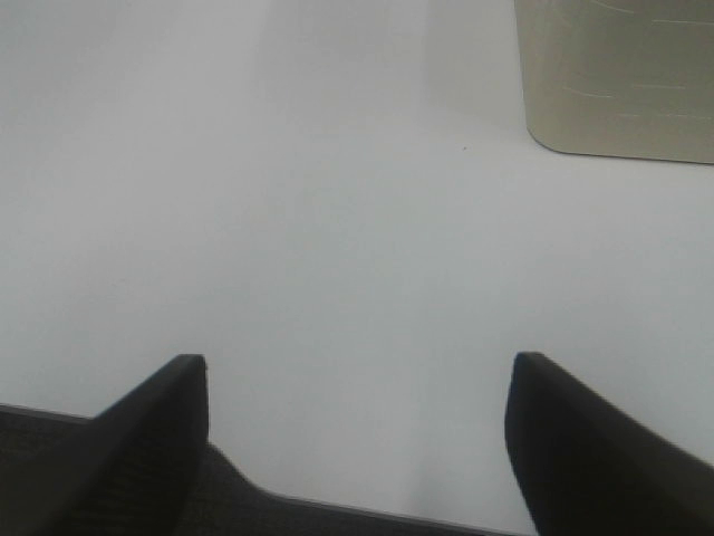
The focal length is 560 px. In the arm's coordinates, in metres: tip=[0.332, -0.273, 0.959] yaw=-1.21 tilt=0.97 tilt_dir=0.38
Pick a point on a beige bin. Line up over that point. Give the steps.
Beige bin: pixel (618, 72)
Going straight down, the gripper lands: below the picture
Gap right in the picture ≈ 0.176 m
Gap up in the picture ≈ 0.268 m
Picture right, in the arm's axes = (cos(yaw), sin(yaw)) = (cos(-1.21), sin(-1.21)) = (0.353, -0.936)
Picture up, in the arm's axes = (-sin(yaw), cos(yaw)) = (0.936, 0.353)
Move = gap right × picture right + gap up × picture up = 0.176 × (0.353, -0.936) + 0.268 × (0.936, 0.353) = (0.313, -0.070) m
Goal = tip + move = (0.332, -0.273) + (0.313, -0.070) = (0.645, -0.343) m
Length of the move = √(0.313² + (-0.070)²) = 0.321 m
Lined up already (within 0.02 m)? 0.321 ≥ 0.02, so no
